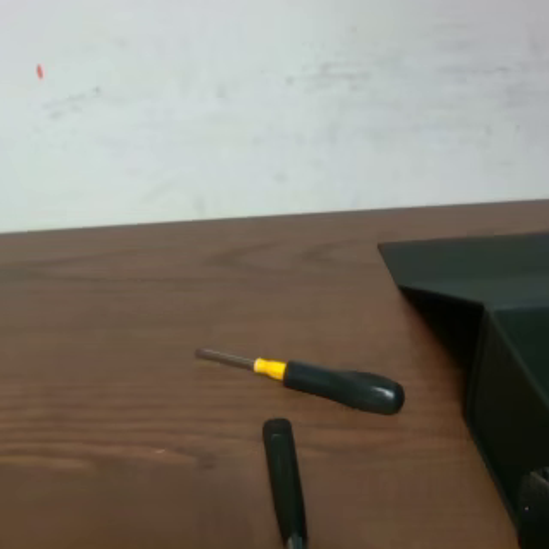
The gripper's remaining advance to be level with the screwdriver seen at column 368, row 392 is 21.3 cm.
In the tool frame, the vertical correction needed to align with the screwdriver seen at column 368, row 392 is 13.1 cm down.
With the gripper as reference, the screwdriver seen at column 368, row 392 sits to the right.
